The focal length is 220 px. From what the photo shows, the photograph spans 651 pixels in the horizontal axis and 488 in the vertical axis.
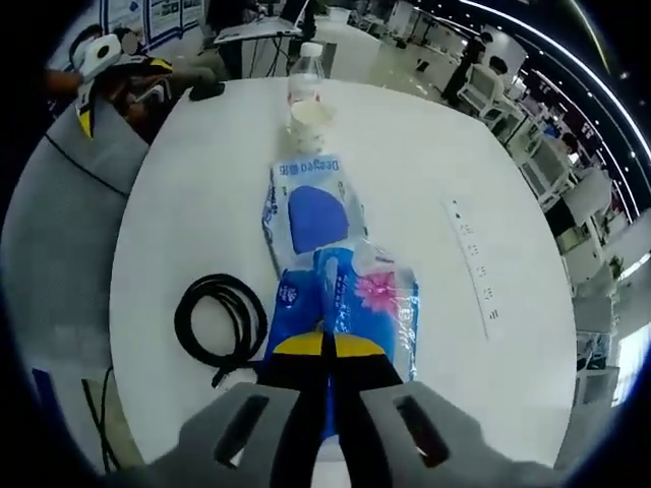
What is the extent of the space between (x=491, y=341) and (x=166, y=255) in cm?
51.8

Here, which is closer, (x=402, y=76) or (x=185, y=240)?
(x=185, y=240)

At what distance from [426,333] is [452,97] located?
3.959 meters

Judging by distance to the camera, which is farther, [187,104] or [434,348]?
[187,104]

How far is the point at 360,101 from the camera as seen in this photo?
1.597 ft

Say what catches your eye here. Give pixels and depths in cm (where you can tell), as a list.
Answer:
- pale paper cup (310, 120): 27.1 cm
- clear plastic bottle (305, 71)
- white power strip (473, 266): 31.5 cm
- blue tissue pack (351, 300): 11.5 cm
- black cable (216, 320)
- white desk (183, 183): 28.0 cm

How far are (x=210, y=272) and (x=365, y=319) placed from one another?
206mm

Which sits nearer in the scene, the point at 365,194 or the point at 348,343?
the point at 348,343

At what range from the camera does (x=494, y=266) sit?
32.7 cm

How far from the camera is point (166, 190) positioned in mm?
268

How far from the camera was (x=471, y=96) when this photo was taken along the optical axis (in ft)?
5.884

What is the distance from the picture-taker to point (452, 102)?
2.655 metres

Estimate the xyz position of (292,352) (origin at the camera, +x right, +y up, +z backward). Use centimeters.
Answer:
(-1.7, -5.0, -8.5)

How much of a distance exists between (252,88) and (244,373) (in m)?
0.609

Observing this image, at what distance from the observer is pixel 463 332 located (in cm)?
25.8

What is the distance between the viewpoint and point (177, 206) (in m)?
0.261

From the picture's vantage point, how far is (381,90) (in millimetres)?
552

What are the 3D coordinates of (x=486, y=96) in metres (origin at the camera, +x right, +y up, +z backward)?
(1.875, 1.723, -1.600)
